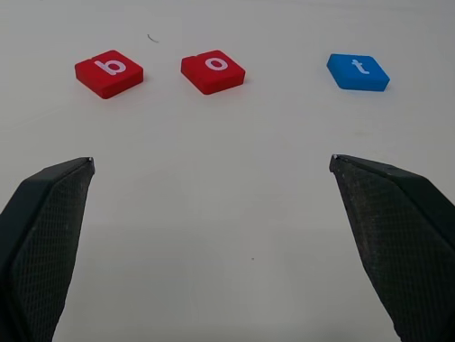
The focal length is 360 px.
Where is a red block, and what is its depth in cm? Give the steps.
Position in the image: (108, 74)
Opposite edges: (84, 84), (135, 64)
Size in pixels = √((135 − 84)² + (84 − 64)²) = 55 px
Real size ≈ 3.5 cm
Distance = focal length × real size ÷ size in pixels = 360 × 3.5 ÷ 55 = 22.9 cm
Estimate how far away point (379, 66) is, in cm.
28.2
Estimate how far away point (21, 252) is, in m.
0.060
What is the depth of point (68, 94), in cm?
22.5
